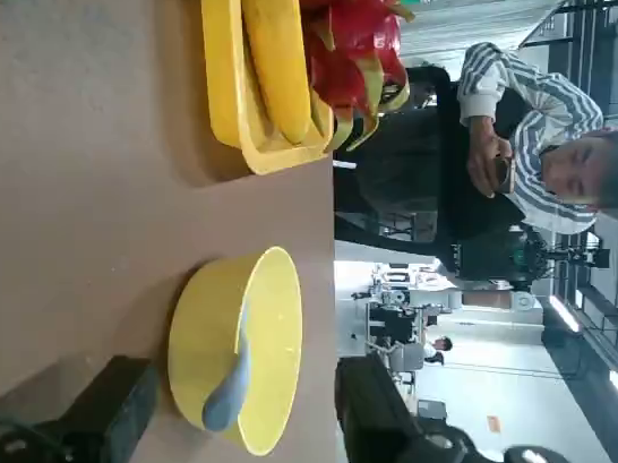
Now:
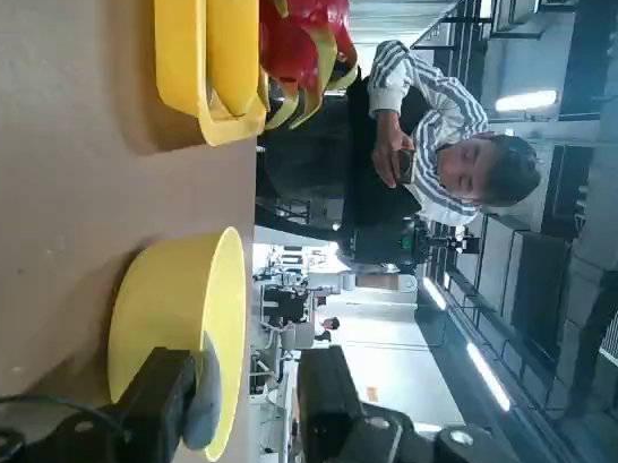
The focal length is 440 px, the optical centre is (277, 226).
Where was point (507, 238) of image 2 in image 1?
out of view
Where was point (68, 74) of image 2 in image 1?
[124, 130]
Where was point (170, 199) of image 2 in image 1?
[230, 223]
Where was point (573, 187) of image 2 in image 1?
out of view
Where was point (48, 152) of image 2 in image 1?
[108, 193]
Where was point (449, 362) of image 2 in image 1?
[588, 392]
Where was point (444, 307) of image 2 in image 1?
[577, 328]
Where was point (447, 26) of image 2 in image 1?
[563, 17]
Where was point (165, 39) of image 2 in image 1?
[213, 88]
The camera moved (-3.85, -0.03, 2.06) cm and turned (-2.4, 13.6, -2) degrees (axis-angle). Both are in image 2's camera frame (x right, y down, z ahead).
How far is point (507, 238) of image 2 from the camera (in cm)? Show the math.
Match in image 1: out of view, so can't triangulate
Depth by eye ~ 575.0 cm
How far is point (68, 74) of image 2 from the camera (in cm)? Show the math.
Match in image 1: (124, 130)
Lens distortion: small
With the camera's turn undone = (124, 130) rotated by (2.4, -13.6, 2) degrees = (-4, 89)
Parallax in x = -4 - 68 = -72 px
Pixels from centre = -4 - 277 = -281 px
Depth = (focal length * move right - pixels from centre * move ahead) / parallax = (440 * (-3.85) - (-281) * 2.06) / (-72) = (-1694 - (-578.86)) / (-72) = -1115.14 / (-72) = 15.5 cm
